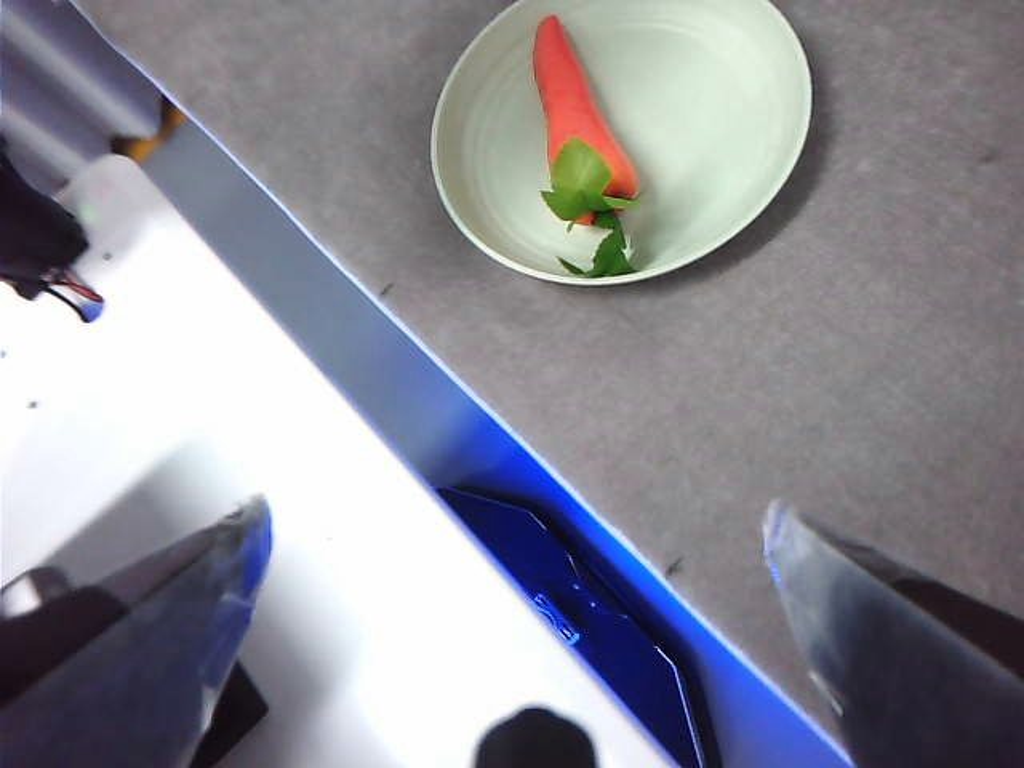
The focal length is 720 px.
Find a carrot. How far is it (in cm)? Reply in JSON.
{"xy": [573, 116], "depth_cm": 37.9}
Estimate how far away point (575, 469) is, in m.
0.35
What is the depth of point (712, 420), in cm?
34.3
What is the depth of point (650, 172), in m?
0.39
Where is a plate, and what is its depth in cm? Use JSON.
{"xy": [698, 80], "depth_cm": 39.9}
